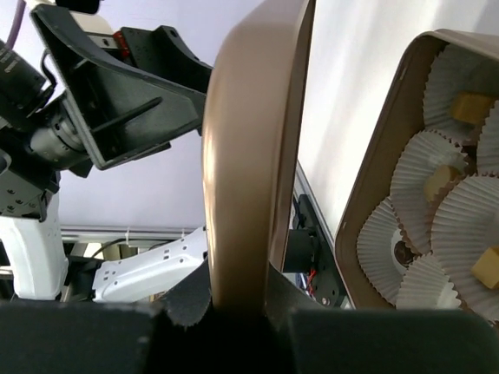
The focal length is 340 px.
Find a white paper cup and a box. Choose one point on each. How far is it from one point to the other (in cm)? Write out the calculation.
White paper cup: pixel (429, 151), depth ≈ 23.6 cm
Box: pixel (400, 121), depth ≈ 23.2 cm
Difference across the image ≈ 3.0 cm
Depth difference = 23.6 − 23.2 = 0.4 cm
Straight-line distance = √(difference across the image² + depth difference²) = √(3.0² + 0.4²) = 3.0 cm
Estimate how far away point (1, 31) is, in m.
0.575
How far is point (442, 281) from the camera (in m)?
0.225
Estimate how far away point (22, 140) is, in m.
0.301
